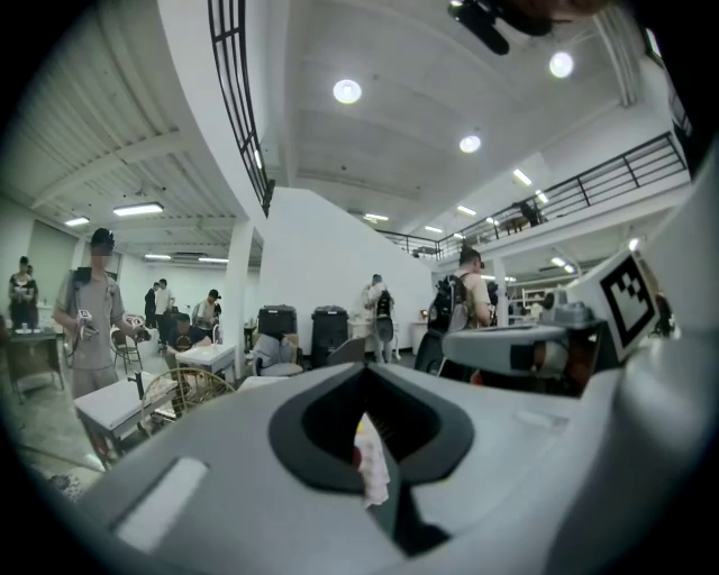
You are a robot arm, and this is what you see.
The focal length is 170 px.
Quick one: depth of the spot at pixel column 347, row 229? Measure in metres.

3.663 m

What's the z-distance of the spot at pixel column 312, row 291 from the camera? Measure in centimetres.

323.5 cm

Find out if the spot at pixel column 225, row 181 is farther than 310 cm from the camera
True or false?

false

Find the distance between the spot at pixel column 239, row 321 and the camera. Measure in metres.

2.051 m

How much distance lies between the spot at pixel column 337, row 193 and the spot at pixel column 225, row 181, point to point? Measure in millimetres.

6227 mm

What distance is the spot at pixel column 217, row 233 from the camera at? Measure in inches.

118.3 in

